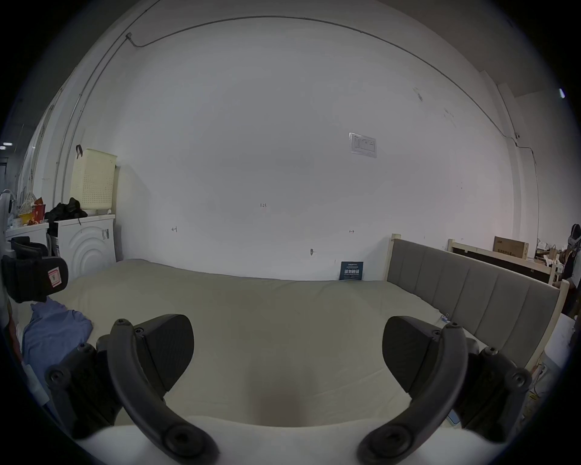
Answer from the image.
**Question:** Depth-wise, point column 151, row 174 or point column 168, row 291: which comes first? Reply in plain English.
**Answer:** Point column 168, row 291, it seems.

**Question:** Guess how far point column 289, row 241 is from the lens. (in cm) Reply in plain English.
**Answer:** Depth: 111.7 cm.

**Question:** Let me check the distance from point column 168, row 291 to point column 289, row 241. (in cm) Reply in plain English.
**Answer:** About 77.7 cm apart.

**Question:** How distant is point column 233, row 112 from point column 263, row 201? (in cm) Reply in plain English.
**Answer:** roughly 70.1 cm

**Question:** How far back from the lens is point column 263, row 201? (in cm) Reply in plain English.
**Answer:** Its depth is about 107.7 cm.

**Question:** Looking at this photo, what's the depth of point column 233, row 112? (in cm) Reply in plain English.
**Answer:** 98.7 cm, roughly.

